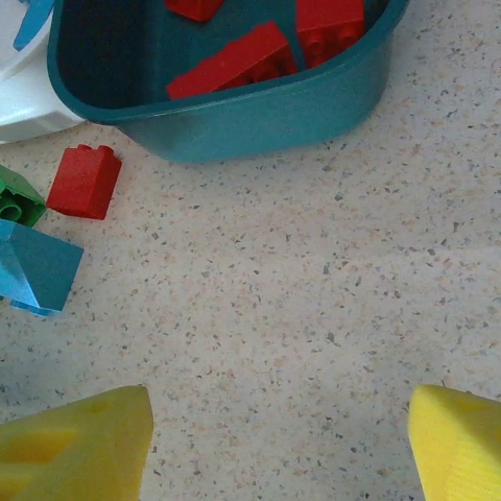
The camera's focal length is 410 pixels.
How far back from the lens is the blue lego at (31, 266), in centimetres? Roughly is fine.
approximately 21 cm

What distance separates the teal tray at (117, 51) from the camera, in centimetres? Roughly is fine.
approximately 23 cm

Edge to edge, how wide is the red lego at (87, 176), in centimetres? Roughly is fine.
approximately 3 cm

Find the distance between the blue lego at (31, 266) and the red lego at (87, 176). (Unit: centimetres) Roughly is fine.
approximately 6 cm

